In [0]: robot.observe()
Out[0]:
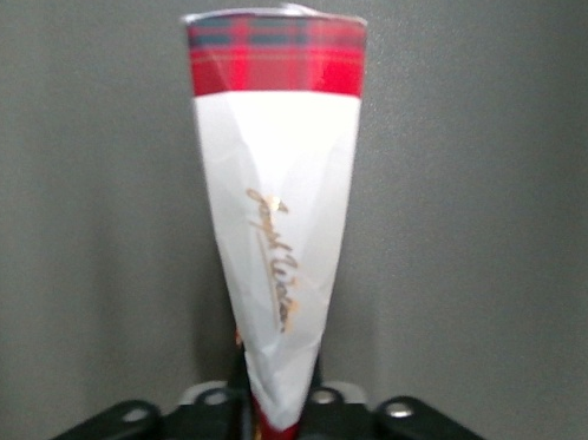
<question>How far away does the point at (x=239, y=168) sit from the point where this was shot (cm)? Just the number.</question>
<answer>11.1</answer>
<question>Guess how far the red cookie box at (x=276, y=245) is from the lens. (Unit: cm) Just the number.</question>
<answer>11.4</answer>
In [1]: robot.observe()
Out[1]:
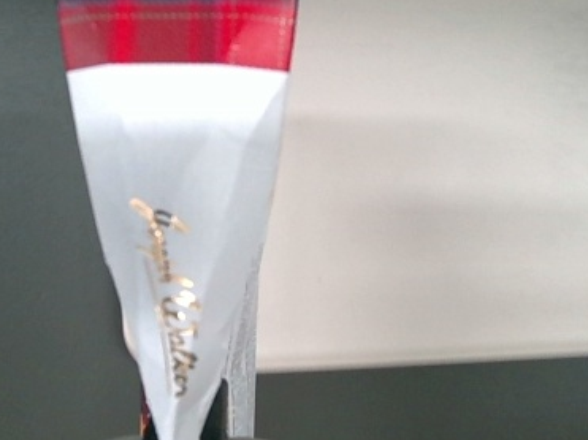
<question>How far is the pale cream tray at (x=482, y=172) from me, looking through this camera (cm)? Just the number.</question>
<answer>43.4</answer>
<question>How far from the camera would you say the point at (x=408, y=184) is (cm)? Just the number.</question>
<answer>42.8</answer>
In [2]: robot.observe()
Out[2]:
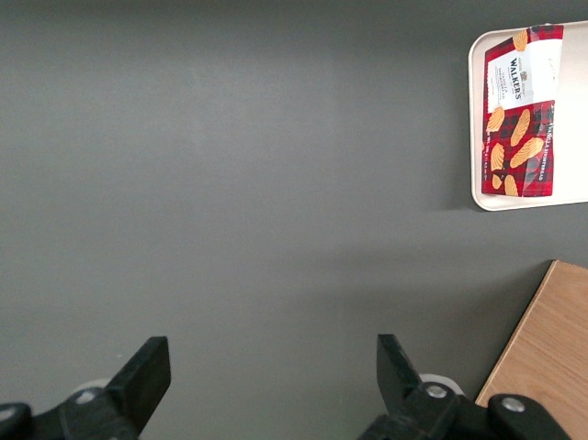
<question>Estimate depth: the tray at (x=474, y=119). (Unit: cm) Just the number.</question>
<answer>54.3</answer>
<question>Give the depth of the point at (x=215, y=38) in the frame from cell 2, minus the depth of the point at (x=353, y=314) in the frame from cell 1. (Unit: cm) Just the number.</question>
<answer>8.6</answer>
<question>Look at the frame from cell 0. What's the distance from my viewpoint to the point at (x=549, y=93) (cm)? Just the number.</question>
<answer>20.4</answer>
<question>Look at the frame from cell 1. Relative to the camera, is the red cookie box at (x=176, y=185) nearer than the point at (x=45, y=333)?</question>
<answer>yes</answer>
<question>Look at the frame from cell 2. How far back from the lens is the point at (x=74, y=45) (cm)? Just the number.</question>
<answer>52.9</answer>
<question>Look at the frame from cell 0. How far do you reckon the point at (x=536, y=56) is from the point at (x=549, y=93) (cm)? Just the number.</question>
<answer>1.8</answer>
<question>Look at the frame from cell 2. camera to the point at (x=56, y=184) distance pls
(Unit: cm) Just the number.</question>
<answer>56.4</answer>
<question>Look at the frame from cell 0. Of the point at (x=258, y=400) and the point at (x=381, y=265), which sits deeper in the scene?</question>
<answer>point at (x=381, y=265)</answer>
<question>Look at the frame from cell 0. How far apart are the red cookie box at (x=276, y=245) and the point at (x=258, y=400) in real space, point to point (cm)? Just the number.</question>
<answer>4.3</answer>
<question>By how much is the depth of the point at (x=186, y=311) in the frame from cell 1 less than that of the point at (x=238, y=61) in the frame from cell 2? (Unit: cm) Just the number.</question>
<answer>41.6</answer>
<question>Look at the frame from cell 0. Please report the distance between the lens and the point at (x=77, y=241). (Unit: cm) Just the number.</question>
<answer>21.1</answer>
